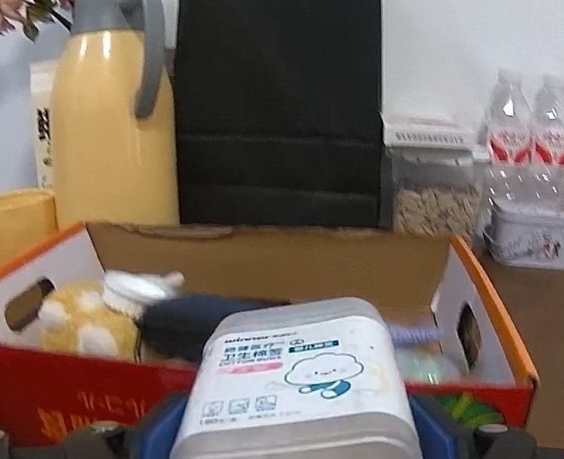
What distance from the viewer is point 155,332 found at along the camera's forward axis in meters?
0.29

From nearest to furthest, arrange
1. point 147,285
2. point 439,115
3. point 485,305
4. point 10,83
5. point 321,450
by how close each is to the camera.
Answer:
1. point 321,450
2. point 485,305
3. point 147,285
4. point 439,115
5. point 10,83

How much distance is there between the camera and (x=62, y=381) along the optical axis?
9.03 inches

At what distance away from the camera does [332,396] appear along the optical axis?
106 millimetres

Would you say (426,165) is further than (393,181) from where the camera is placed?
No

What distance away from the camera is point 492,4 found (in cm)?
61.7

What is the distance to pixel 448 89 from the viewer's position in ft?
2.17

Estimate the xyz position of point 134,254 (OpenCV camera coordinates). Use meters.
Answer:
(-0.132, 0.020, 0.458)

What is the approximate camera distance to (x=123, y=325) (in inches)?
11.89

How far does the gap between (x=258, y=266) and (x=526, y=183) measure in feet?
1.26

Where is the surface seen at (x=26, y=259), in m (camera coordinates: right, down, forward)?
(-0.192, 0.019, 0.364)

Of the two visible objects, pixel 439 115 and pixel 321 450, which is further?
pixel 439 115

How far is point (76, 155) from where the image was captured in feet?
1.68

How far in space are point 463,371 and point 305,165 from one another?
1.172 feet

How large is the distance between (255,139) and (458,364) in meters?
0.39

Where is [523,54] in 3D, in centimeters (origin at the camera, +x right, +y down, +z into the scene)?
(31.8, -24.0, 62.4)

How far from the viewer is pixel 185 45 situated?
2.029 feet

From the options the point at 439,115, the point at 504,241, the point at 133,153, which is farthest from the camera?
the point at 439,115

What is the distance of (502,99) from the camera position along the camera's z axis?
631mm

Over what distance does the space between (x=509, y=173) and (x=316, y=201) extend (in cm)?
24.9

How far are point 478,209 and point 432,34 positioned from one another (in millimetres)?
242

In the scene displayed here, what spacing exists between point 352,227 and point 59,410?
435 millimetres

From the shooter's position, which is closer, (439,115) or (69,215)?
(69,215)
